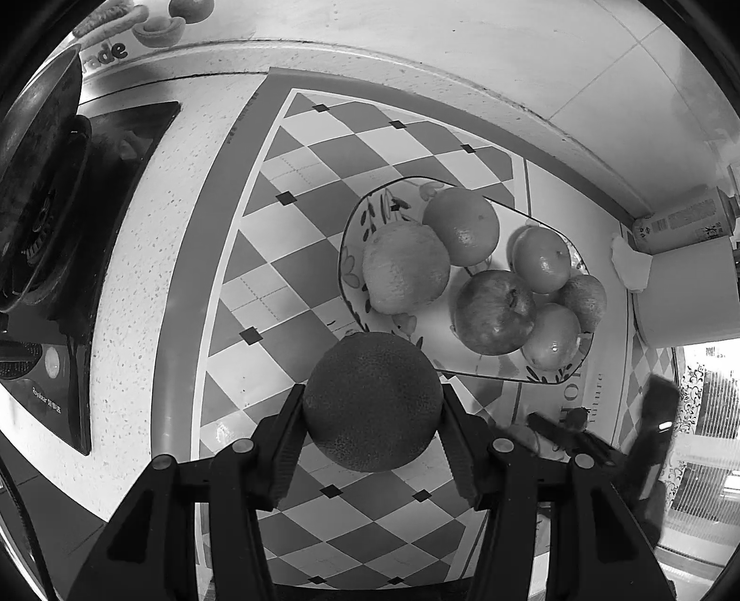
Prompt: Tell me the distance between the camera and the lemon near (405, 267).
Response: 173 mm

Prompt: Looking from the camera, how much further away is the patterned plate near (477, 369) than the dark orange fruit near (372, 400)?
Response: 132 mm

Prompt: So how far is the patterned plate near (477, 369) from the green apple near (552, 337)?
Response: 70 mm

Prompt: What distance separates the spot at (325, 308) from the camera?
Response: 225 mm

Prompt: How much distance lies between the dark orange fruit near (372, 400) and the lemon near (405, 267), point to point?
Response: 106 mm

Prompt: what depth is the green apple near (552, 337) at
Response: 201 mm

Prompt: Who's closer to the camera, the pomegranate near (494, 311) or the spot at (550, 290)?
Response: the pomegranate near (494, 311)

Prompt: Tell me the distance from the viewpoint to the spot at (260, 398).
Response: 205 mm

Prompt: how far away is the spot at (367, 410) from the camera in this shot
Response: 82 mm

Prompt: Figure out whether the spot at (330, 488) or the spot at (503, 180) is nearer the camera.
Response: the spot at (330, 488)

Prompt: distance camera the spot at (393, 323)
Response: 222 mm

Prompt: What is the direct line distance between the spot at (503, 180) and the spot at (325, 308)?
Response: 241 mm

